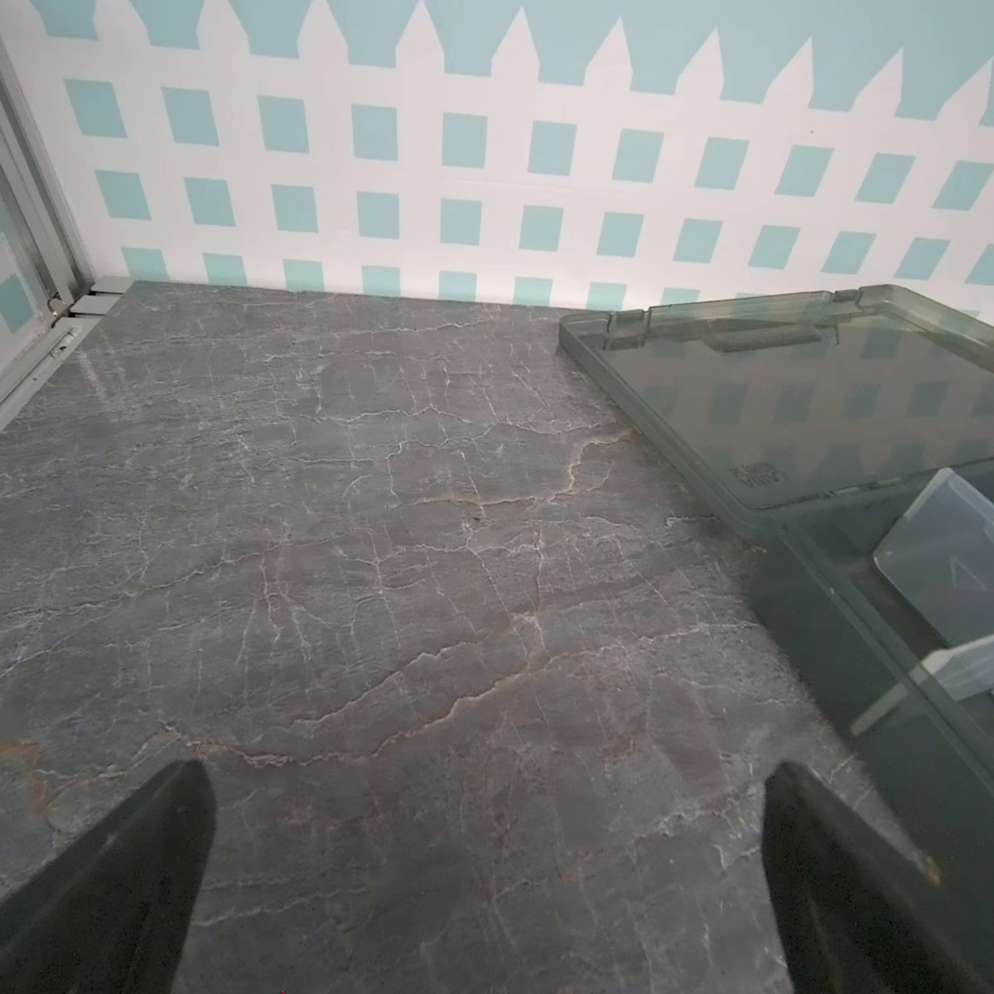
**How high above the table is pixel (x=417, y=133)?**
Relative to the table, the height of pixel (x=417, y=133) is 8.9 centimeters.

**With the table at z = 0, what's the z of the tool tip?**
The fingertips are 9.4 centimeters off the table.

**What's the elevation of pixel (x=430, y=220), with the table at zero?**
Relative to the table, the height of pixel (x=430, y=220) is 3.7 centimeters.

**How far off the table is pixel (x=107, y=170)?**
Relative to the table, the height of pixel (x=107, y=170) is 5.3 centimeters.

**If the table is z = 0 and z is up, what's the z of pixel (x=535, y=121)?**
Measured up from the table, pixel (x=535, y=121) is at 10.2 centimeters.

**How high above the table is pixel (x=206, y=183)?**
Measured up from the table, pixel (x=206, y=183) is at 5.0 centimeters.

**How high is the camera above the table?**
The lens's height over the table is 19.6 centimeters.

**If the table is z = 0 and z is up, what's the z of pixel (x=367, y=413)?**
Pixel (x=367, y=413) is 0.0 centimeters above the table.

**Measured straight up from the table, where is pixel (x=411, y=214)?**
Relative to the table, the height of pixel (x=411, y=214) is 4.0 centimeters.

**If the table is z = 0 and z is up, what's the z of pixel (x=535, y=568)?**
Measured up from the table, pixel (x=535, y=568) is at 0.0 centimeters.

